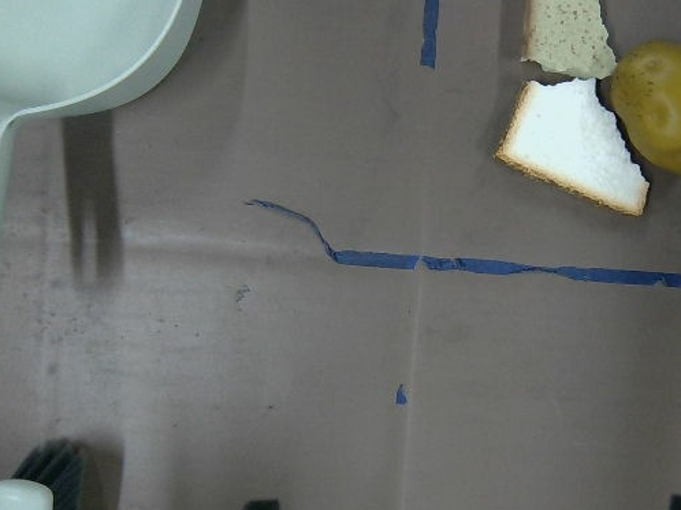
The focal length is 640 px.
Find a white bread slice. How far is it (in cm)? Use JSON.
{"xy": [564, 140], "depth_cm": 43.0}
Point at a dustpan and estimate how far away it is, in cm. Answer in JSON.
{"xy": [86, 30], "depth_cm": 42.2}
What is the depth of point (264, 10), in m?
0.429
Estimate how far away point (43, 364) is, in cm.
44.0
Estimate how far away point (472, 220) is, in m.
0.446
